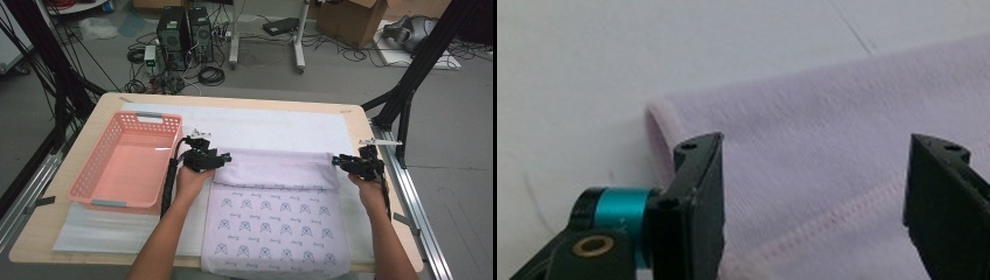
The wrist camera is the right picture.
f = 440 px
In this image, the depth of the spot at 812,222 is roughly 134mm.
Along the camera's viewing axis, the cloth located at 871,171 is 160mm out.
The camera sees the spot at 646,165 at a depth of 143mm.
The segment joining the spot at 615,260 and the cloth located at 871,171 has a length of 116mm.
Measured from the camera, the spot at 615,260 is 64mm away.
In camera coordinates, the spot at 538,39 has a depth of 162mm.
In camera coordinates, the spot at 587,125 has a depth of 148mm.
